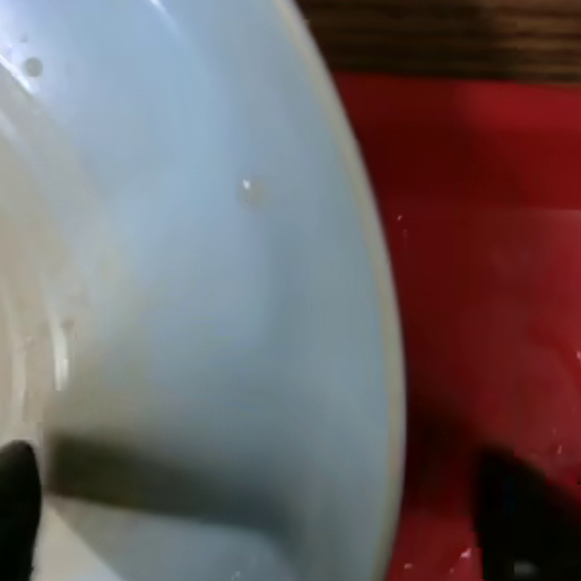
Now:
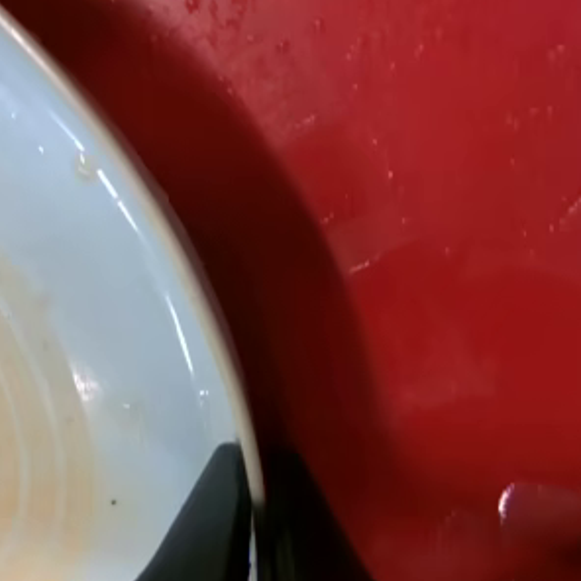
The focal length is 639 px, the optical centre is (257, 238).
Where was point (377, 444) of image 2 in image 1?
out of view
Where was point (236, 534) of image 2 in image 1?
on the gripper
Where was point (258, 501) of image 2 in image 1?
on the gripper
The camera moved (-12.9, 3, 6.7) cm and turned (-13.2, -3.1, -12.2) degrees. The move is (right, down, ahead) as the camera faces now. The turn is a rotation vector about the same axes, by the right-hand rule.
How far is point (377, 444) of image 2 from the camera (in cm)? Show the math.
Match in image 1: out of view, so can't triangulate
Depth by eye ≈ 9.4 cm
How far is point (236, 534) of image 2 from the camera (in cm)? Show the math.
Match in image 1: it moves with the camera, so can't triangulate
Depth by eye ≈ 6.8 cm
